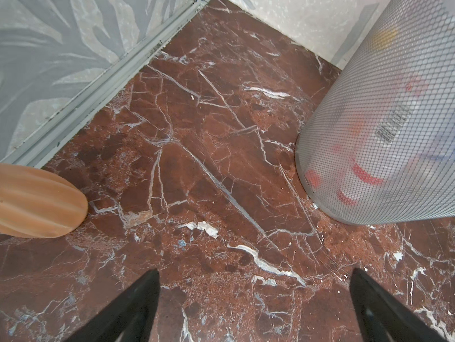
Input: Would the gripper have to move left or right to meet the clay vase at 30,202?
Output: left
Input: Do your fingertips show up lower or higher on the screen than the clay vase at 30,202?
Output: lower
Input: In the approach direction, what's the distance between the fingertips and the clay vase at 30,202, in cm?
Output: ~7 cm
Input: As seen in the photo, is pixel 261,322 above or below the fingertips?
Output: below
